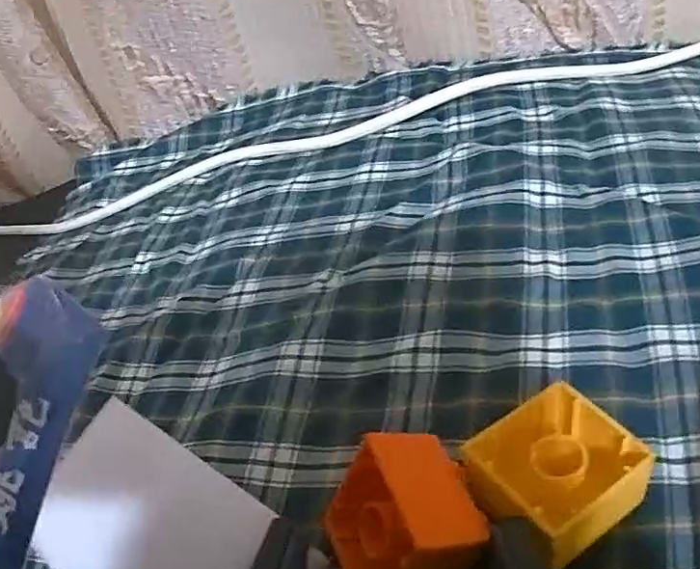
- Range to the spot at pixel x=210, y=202? Give it in cm. No need to be exact.
- 31 cm
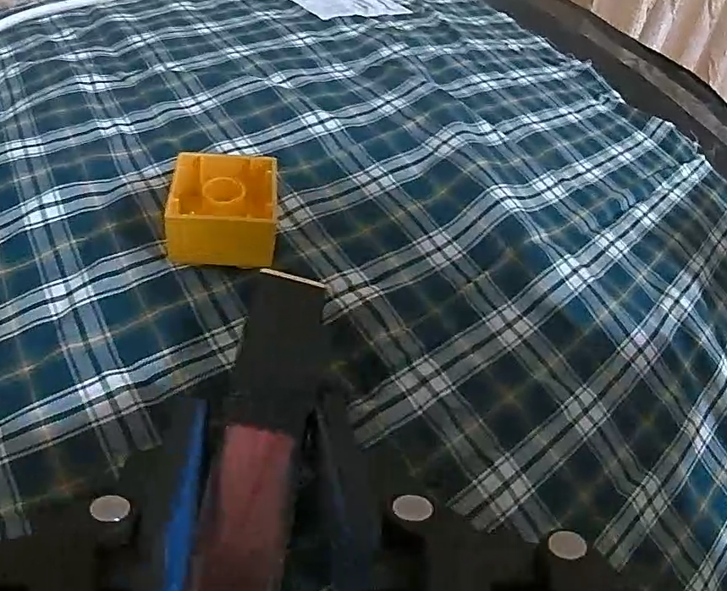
- Range to the spot at pixel x=482, y=109? Give it in cm. No need to be exact.
- 25 cm
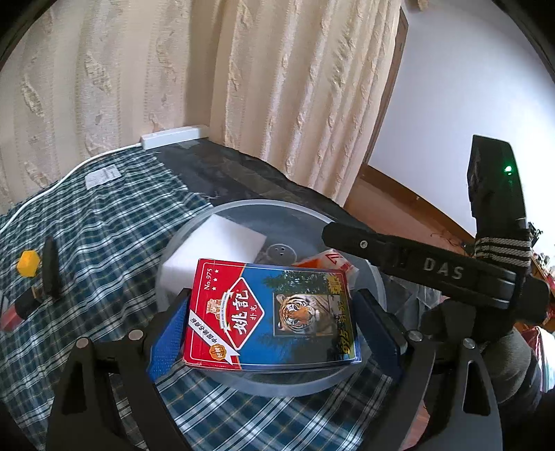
- Range to the spot at pixel x=311, y=289? Give it in cm. No need to be exact.
- 11 cm
